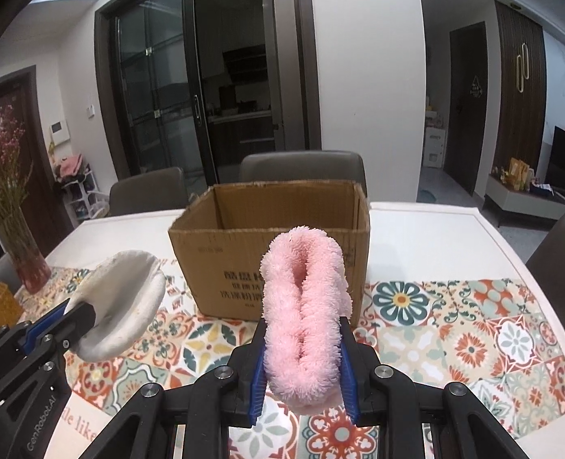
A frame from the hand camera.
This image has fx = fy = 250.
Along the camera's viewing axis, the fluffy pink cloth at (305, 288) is 11.0 centimeters out.
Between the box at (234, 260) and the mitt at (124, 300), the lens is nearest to the mitt.
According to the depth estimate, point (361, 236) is 23.2 centimeters from the camera.
